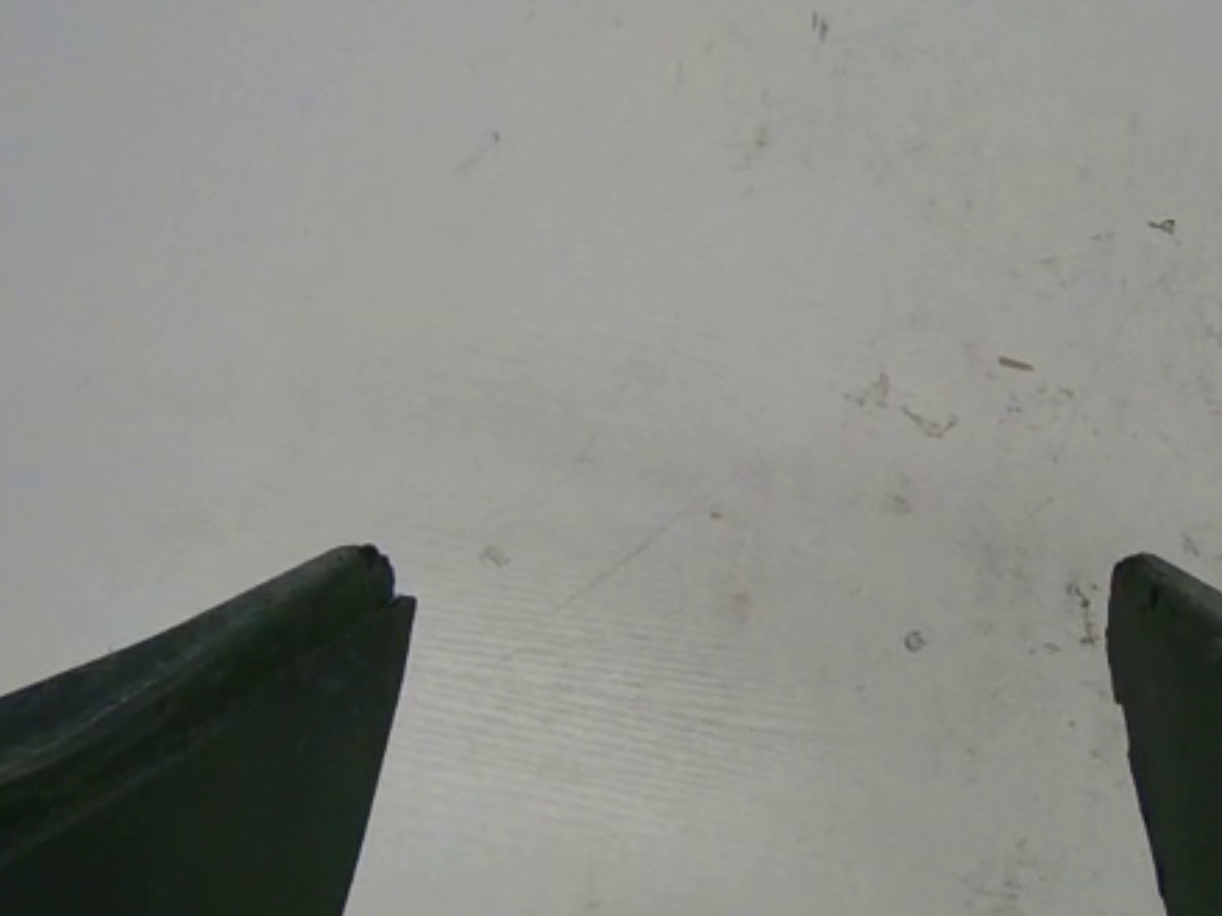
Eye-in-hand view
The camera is 0.378 metres above the table.
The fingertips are 0.234 metres off the table.
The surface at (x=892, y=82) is 0.000 metres above the table.
